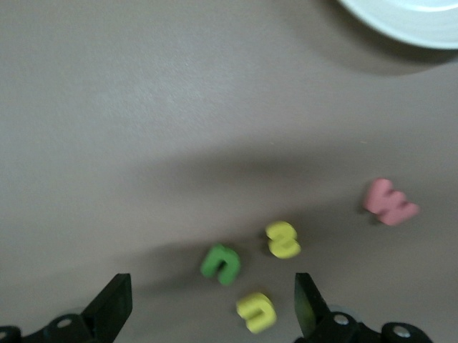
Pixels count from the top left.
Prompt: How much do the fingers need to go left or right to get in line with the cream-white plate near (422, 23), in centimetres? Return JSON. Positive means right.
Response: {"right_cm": 12.7}

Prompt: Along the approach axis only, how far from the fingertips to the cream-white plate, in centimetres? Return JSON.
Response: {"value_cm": 1.7}

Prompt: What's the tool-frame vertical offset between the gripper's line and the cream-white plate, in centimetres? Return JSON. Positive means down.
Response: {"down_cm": -15.4}

